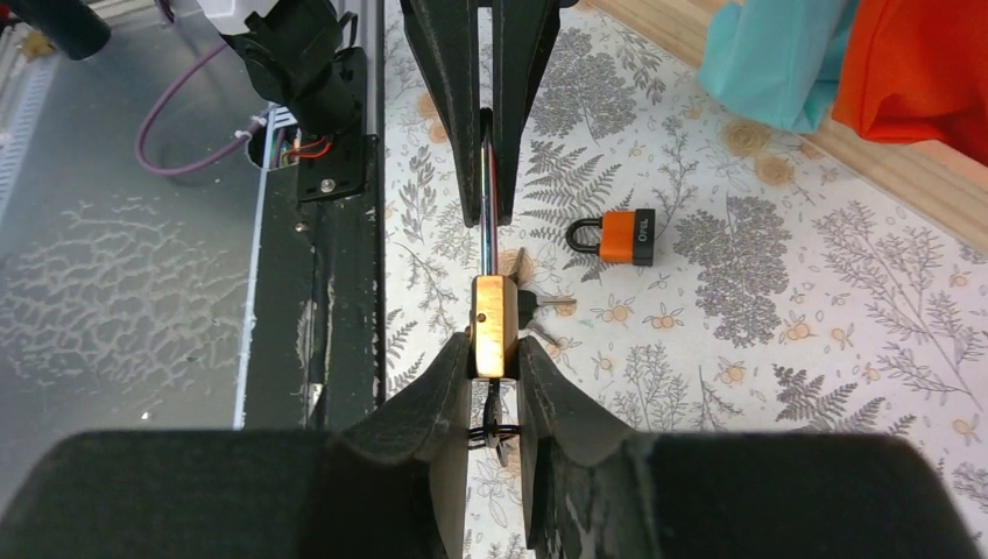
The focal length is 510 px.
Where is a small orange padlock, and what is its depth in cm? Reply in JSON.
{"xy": [626, 247], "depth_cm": 40.2}
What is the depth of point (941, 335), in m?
0.351
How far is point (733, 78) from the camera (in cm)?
36.6
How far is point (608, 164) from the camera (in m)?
0.458
